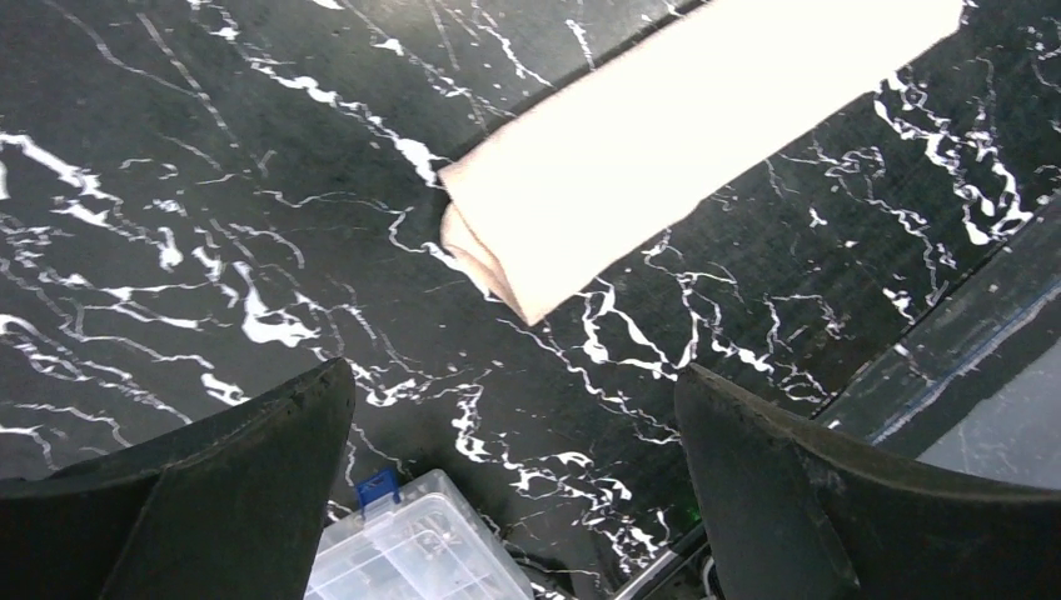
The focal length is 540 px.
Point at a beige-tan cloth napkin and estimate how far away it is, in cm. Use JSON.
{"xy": [598, 169], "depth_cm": 27.3}
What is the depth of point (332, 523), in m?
0.371
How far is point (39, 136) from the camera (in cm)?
24.2
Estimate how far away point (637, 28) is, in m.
0.268
